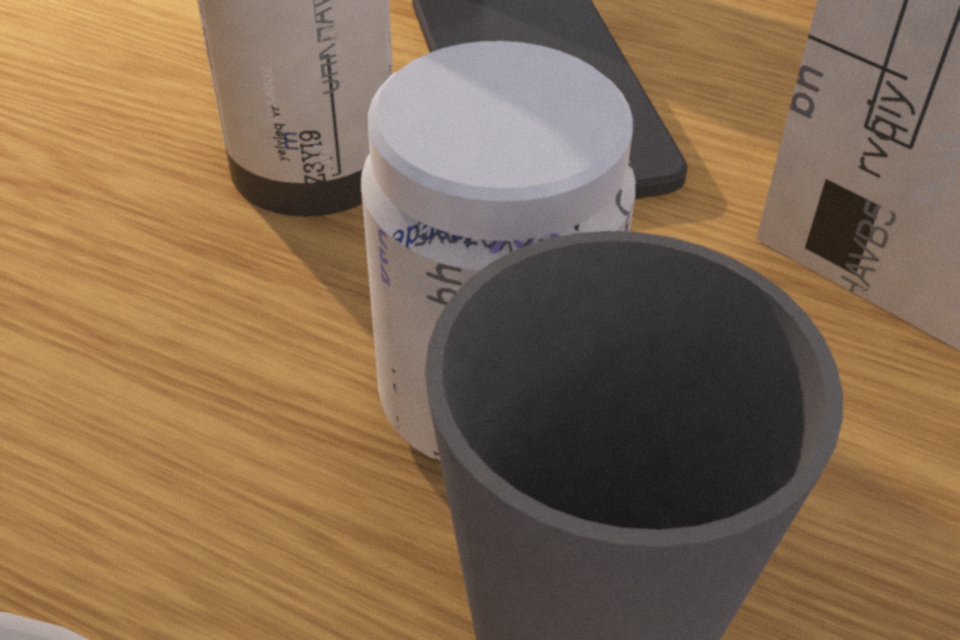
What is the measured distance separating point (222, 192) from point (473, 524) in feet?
0.753

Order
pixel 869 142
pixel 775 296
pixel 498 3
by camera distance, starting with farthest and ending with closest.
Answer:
pixel 498 3 > pixel 869 142 > pixel 775 296

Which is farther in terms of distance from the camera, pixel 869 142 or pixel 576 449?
pixel 869 142

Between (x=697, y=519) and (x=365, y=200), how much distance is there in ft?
0.349

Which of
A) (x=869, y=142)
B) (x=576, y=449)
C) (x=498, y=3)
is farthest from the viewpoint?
(x=498, y=3)

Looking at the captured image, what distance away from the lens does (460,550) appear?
0.709ft

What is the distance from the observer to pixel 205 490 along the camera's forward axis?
300mm

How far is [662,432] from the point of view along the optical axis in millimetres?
245

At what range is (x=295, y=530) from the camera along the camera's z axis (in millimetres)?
292

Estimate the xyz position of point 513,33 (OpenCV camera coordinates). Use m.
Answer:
(0.014, -0.116, 0.447)

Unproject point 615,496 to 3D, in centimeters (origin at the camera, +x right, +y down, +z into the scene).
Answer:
(3.2, 4.2, 26.3)

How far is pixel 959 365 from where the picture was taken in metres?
0.335

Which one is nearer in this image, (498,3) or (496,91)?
(496,91)

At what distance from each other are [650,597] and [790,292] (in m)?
0.195

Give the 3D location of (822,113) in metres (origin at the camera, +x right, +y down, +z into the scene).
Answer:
(0.102, -0.061, 0.327)

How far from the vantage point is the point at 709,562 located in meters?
0.176

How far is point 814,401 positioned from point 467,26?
295 millimetres

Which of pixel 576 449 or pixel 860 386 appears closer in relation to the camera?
pixel 576 449

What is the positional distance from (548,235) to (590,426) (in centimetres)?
4.4

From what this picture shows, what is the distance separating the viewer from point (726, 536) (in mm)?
170

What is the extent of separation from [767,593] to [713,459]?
6.3 centimetres

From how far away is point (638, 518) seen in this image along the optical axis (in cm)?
26.5

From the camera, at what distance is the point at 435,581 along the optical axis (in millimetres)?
282
